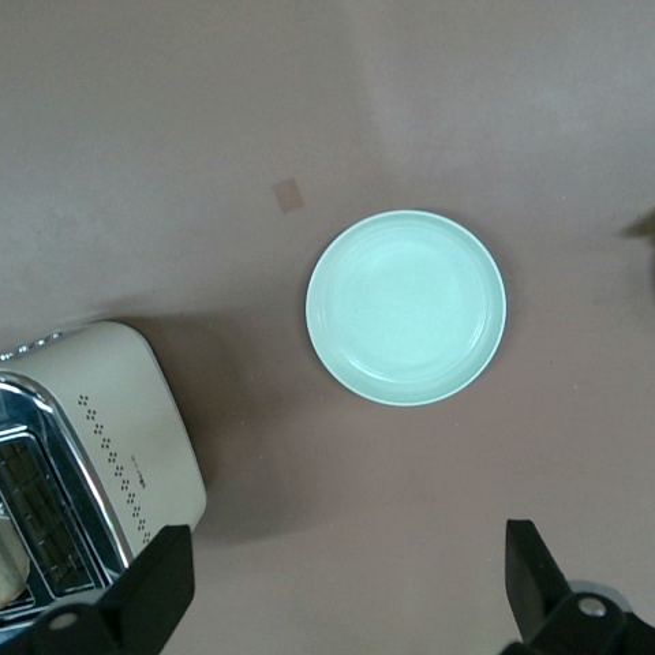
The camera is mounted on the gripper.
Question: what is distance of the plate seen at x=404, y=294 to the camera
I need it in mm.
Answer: 540 mm.

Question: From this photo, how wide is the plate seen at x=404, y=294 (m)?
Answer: 0.201 m.

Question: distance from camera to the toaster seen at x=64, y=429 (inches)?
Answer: 15.5 in.

